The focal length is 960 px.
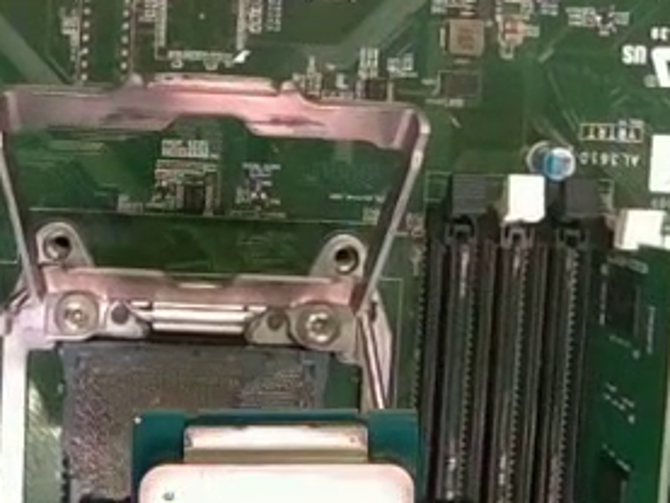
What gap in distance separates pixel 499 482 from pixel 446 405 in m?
0.019

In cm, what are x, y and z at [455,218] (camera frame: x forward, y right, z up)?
(18.9, 2.3, 0.7)

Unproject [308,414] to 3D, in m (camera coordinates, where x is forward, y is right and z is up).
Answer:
(0.154, -0.005, -0.025)

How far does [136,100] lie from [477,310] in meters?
0.078

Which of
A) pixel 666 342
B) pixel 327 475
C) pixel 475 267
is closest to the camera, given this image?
pixel 327 475

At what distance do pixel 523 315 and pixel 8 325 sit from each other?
0.330ft

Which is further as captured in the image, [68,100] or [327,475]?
[68,100]

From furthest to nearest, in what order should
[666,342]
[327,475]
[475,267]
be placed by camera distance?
[475,267] > [666,342] > [327,475]

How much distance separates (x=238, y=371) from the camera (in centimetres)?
18.8

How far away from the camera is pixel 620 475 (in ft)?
0.598

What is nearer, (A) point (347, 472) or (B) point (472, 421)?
(A) point (347, 472)

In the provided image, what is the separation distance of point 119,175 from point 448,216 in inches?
2.51

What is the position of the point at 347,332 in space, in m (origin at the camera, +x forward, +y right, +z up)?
(0.188, 0.002, -0.015)

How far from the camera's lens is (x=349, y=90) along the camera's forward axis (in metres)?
0.187

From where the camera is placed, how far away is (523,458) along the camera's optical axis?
0.199m

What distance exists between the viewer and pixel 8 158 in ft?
0.581

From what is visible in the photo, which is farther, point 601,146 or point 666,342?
point 601,146

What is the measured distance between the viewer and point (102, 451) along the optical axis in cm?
18.7

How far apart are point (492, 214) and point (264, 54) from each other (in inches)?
2.08

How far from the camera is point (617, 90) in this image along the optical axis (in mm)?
195

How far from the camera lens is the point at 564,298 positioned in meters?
0.194

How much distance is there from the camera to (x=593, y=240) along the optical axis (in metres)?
0.189

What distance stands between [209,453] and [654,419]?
0.078 meters
